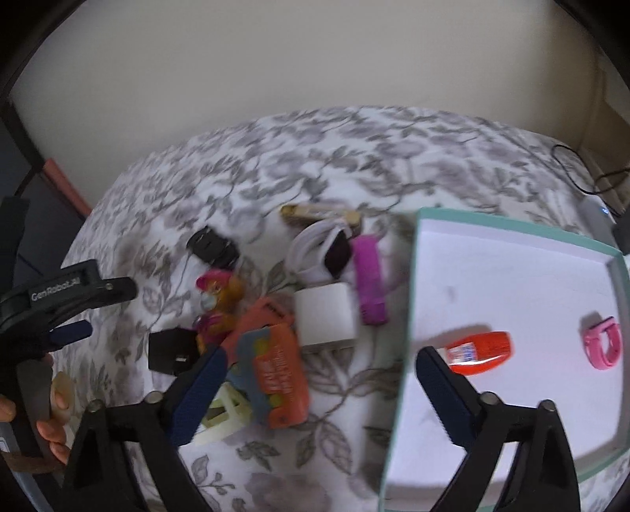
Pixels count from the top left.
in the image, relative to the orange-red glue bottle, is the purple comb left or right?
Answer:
Left
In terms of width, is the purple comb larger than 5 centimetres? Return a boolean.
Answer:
False
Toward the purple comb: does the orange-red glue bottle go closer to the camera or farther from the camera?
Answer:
Farther
